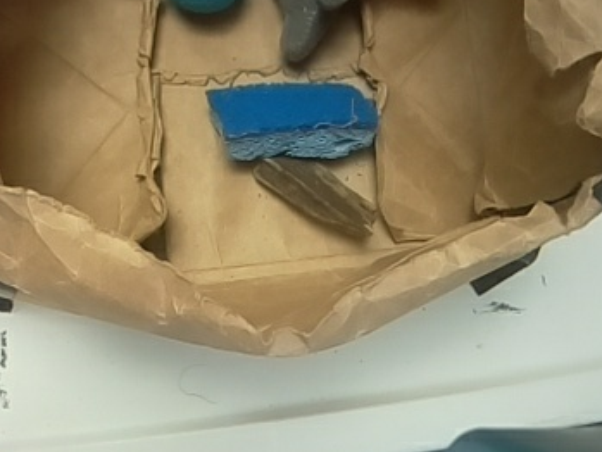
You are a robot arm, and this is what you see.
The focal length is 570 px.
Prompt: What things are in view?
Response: A brown paper bag, a blue sponge-like block, a piece of wood, gripper fingers and a white surface.

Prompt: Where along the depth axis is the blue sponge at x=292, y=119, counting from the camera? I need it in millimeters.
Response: About 251 mm

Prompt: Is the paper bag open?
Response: Yes, the paper bag is open.

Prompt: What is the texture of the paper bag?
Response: Creased and wrinkled.

